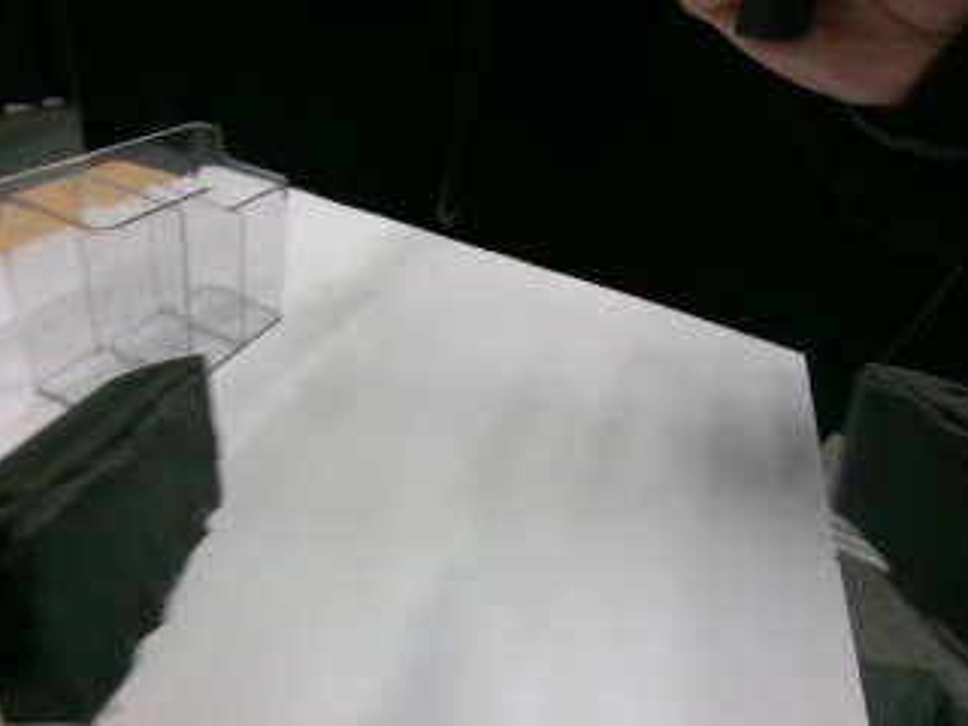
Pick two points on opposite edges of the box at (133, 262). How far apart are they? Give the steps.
Actual size: about 13.3 cm
Edge pixels: (11, 296), (286, 221)
Apparent size = sqrt((286 - 11)^2 + (296 - 221)^2) = 285 px
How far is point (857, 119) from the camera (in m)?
0.27
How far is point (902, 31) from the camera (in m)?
0.22
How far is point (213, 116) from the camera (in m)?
1.25
